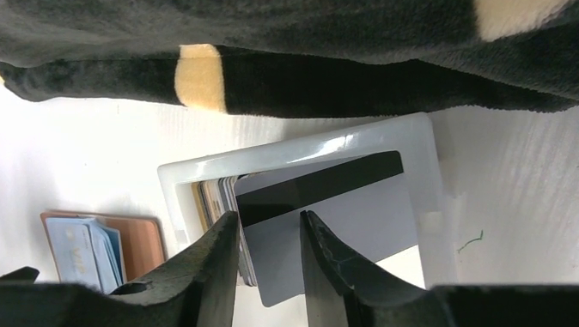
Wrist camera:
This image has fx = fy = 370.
Taking 0.11 meters as the threshold, is pixel (193, 126) beyond it from the camera? Answer yes or no.

Yes.

Is it pixel (160, 192) or pixel (488, 158) that's closer to the camera?

Pixel (488, 158).

Depth reading at pixel (264, 124)?

0.230 meters.

How far is pixel (533, 316) from me, looking through this camera?

0.033 meters.

Which has the lower depth value, pixel (243, 0) or pixel (454, 135)?

Pixel (243, 0).

Please determine how far apart pixel (488, 158) and pixel (243, 0) are.

0.147 meters.

